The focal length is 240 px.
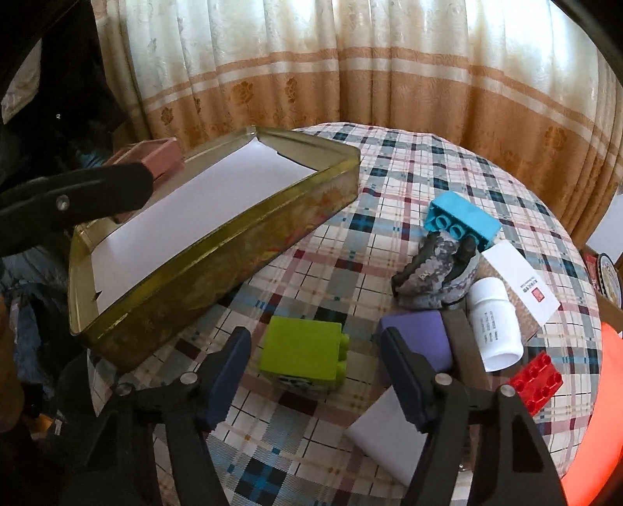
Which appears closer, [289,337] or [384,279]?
[289,337]

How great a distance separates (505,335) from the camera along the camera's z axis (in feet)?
0.317

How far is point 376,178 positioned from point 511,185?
21.2cm

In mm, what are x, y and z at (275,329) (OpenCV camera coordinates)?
(-20, 31, 117)

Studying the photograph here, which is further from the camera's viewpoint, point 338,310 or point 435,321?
point 338,310

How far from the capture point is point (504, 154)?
1.504 ft

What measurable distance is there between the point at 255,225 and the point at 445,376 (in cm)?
13.8

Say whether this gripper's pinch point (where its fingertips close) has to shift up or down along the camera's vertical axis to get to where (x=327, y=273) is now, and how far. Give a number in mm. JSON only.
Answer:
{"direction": "up", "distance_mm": 33}

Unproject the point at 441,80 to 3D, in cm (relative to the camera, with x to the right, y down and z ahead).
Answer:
(28.6, -41.9, 35.2)

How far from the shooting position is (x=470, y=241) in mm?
135

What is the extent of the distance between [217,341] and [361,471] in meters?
0.119

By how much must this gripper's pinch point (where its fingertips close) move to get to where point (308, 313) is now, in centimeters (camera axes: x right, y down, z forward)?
(-0.5, -0.6, 3.0)

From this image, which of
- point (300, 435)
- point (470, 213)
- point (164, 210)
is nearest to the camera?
point (300, 435)

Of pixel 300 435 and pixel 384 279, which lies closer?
pixel 300 435

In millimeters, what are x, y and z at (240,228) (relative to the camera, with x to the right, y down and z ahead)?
(-47, -25, 146)

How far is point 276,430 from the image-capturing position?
107 mm

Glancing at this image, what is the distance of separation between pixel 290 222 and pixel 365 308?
0.085 metres

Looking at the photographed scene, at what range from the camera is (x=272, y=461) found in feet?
0.306

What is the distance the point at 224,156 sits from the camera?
29.7 centimetres

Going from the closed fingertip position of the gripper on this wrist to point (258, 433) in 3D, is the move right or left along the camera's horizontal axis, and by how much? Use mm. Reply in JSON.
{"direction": "left", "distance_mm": 31}

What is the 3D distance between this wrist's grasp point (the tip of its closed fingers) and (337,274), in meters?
0.061

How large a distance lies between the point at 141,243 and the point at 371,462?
10.77 inches

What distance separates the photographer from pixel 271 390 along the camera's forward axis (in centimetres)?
12.4

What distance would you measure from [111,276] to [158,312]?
0.393 feet

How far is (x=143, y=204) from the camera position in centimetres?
7.2

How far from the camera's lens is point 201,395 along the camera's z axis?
0.205 feet

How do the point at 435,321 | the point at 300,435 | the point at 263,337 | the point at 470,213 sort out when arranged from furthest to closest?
the point at 470,213, the point at 263,337, the point at 435,321, the point at 300,435
